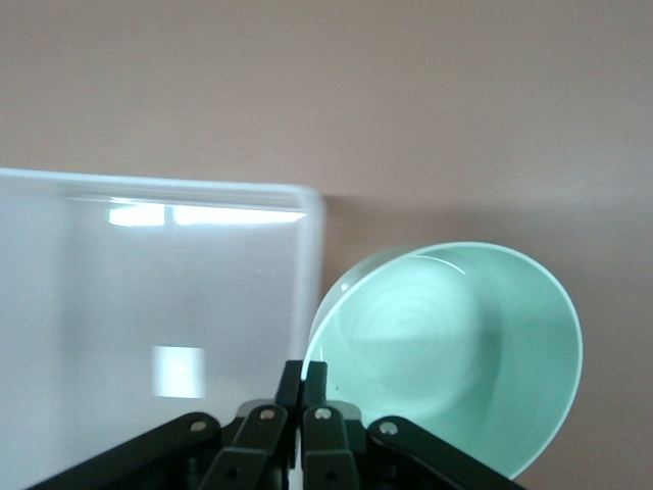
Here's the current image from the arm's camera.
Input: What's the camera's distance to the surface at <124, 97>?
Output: 0.325m
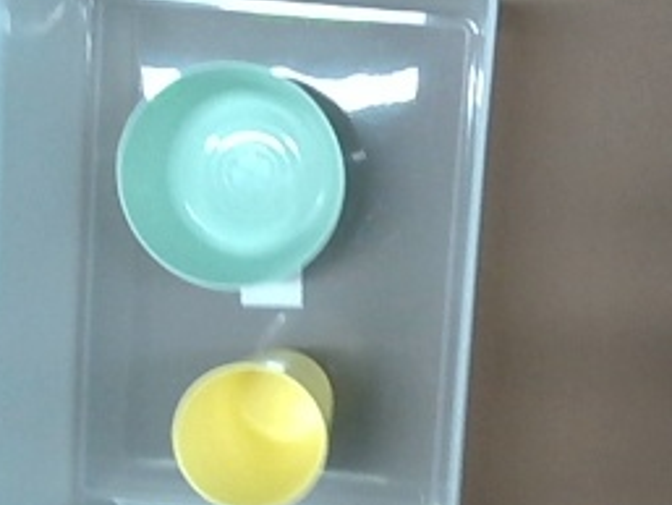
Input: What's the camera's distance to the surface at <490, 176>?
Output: 0.575m
